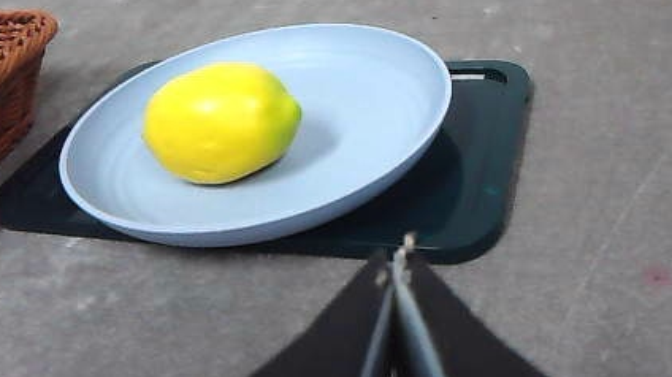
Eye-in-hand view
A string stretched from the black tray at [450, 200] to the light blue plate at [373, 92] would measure 4.0 in.
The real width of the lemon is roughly 2.8 in.
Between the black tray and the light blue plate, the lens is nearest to the black tray.
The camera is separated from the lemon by 13.0 in.
